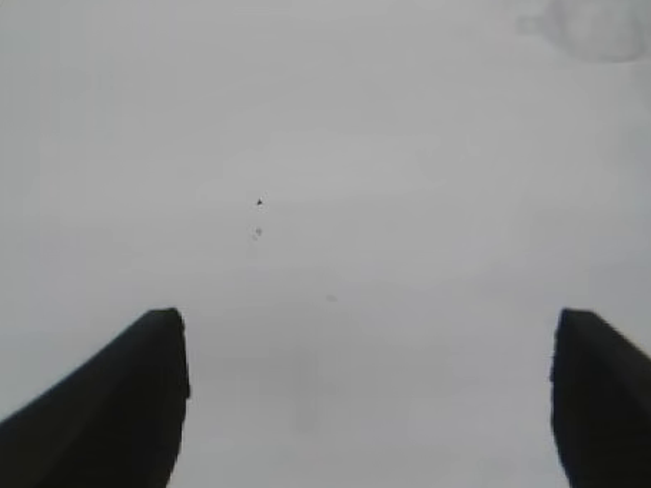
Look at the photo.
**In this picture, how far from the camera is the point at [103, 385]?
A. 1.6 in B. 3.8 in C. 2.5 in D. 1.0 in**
B. 3.8 in

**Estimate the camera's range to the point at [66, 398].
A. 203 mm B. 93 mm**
B. 93 mm

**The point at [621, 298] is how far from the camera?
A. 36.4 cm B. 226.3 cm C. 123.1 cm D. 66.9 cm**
A. 36.4 cm

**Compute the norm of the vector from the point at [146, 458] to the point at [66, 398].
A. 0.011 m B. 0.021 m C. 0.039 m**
B. 0.021 m

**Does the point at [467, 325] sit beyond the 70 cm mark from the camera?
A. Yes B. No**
B. No

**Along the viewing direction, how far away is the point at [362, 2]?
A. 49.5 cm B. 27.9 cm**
A. 49.5 cm

